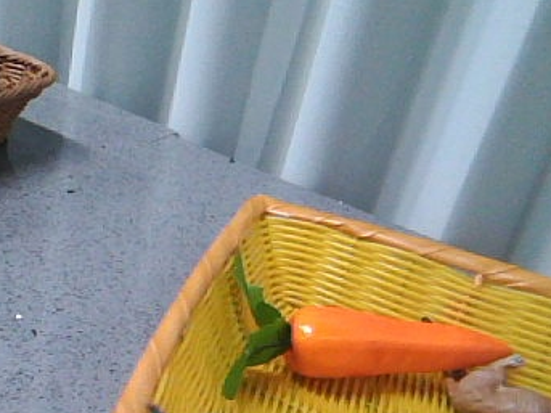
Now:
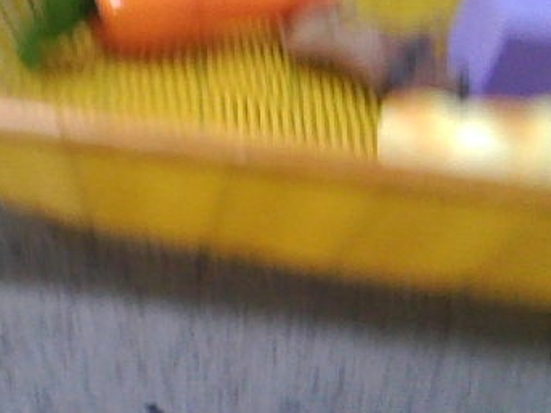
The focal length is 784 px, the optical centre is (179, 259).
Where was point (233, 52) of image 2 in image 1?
[404, 390]
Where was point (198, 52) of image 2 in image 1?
[373, 386]
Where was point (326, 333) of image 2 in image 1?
out of view
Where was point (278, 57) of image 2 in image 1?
[444, 403]
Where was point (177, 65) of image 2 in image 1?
[352, 397]
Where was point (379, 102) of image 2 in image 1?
out of view
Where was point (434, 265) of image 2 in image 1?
out of view
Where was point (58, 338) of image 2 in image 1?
out of view
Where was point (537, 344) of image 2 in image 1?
out of view
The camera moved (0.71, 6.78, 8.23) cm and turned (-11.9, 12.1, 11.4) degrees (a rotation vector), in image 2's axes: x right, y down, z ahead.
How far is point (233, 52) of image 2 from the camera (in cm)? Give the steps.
In image 1: (404, 390)
Lens distortion: small
With the camera's turn undone = (404, 390) rotated by (11.9, -12.1, -11.4) degrees = (236, 196)
Shift in y = 196 - 52 = 144 px
Pixels from centre = 196 - 259 = -63 px
Depth = (focal length * move down - pixels from centre * move ahead) / shift = (784 * 6.78 - (-63) * 8.23) / 144 = (5315.52 - (-518.49)) / 144 = 5834.01 / 144 = 40.5 cm
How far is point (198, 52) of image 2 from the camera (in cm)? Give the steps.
In image 1: (373, 386)
Lens distortion: small
With the camera's turn undone = (373, 386) rotated by (11.9, -12.1, -11.4) degrees = (208, 198)
Shift in y = 198 - 52 = 146 px
Pixels from centre = 198 - 259 = -61 px
Depth = (focal length * move down - pixels from centre * move ahead) / shift = (784 * 6.78 - (-61) * 8.23) / 146 = (5315.52 - (-502.03)) / 146 = 5817.55 / 146 = 39.8 cm
